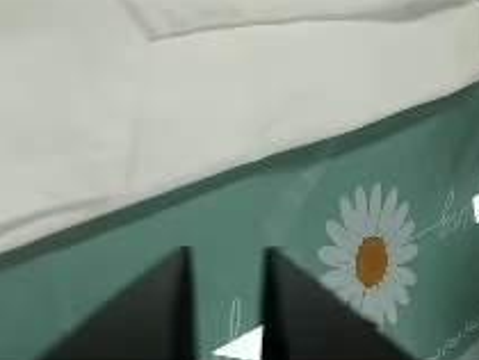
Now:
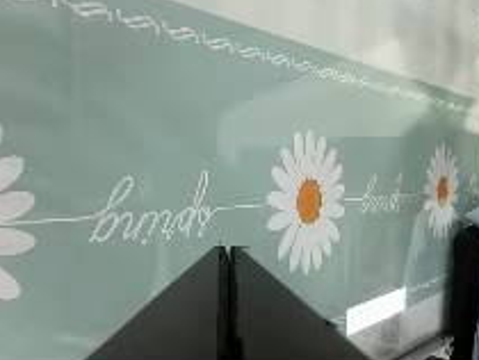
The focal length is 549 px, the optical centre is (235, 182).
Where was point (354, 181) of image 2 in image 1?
[426, 210]
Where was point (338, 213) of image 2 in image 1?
[410, 253]
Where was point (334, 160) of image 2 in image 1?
[395, 202]
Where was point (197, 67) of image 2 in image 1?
[202, 195]
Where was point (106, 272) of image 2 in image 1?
out of view
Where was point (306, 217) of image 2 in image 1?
[370, 279]
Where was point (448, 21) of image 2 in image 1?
out of view
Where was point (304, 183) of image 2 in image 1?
[362, 244]
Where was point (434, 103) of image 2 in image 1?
out of view
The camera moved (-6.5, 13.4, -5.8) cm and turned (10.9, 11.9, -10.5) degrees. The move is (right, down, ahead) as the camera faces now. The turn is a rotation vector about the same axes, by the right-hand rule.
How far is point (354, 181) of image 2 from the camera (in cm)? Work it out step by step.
Same point in image 1: (426, 210)
Lens distortion: small
With the camera's turn undone = (426, 210) rotated by (-10.9, -11.9, 10.5) degrees = (292, 337)
Parallax in y = 337 - 181 = 156 px
Pixels from centre = 337 - 182 = 155 px
Depth = (focal length * move down - pixels from centre * move ahead) / parallax = (549 * 13.4 - 155 * (-5.8)) / 156 = (7356.6 - (-899)) / 156 = 8255.6 / 156 = 52.9 cm
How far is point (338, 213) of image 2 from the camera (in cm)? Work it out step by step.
Same point in image 1: (410, 253)
Lens distortion: small
With the camera's turn undone = (410, 253) rotated by (-10.9, -11.9, 10.5) degrees = (271, 379)
Parallax in y = 379 - 213 = 166 px
Pixels from centre = 379 - 182 = 197 px
Depth = (focal length * move down - pixels from centre * move ahead) / parallax = (549 * 13.4 - 197 * (-5.8)) / 166 = (7356.6 - (-1142.6)) / 166 = 8499.2 / 166 = 51.2 cm
